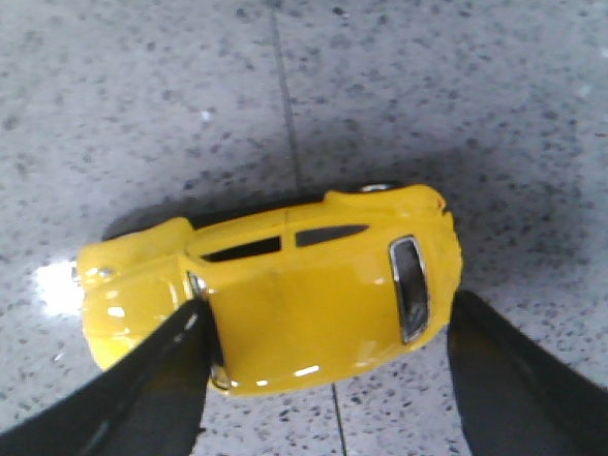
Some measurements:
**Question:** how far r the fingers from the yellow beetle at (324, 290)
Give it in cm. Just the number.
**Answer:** 1.3

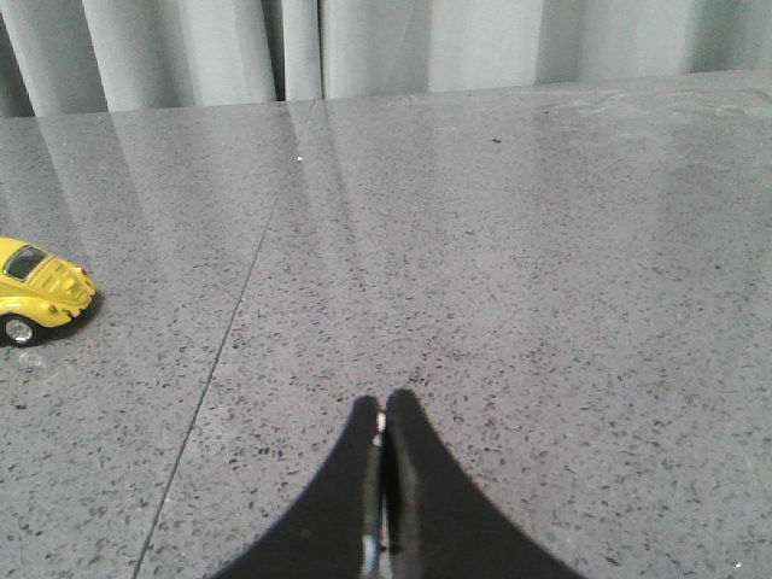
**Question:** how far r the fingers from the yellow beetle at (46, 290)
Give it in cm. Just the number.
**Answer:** 22.1

